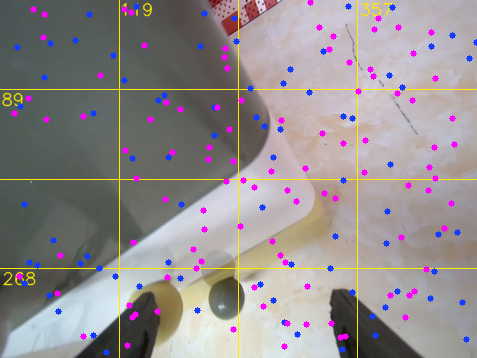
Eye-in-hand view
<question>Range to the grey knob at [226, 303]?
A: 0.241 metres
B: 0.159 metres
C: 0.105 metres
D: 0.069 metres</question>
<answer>B</answer>
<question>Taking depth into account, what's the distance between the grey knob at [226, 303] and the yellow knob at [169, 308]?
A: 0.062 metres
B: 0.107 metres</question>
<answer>A</answer>
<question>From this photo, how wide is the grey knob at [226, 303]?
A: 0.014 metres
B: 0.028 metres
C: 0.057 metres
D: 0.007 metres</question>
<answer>B</answer>
